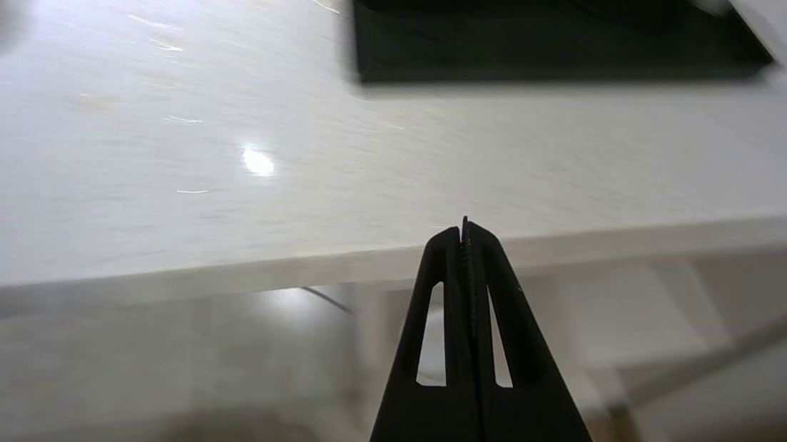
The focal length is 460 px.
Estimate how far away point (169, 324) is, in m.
1.012
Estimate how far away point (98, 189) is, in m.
0.276
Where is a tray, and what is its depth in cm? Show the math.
Pixel: (557, 49)
Edges: (354, 42), (760, 42)
Size in the image = 760 - 354 = 406 px
Actual size ~ 35.5 cm
Distance = focal length * actual size / size in the image = 460 * 35.5 / 406 = 40.2 cm
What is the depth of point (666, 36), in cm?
40.4
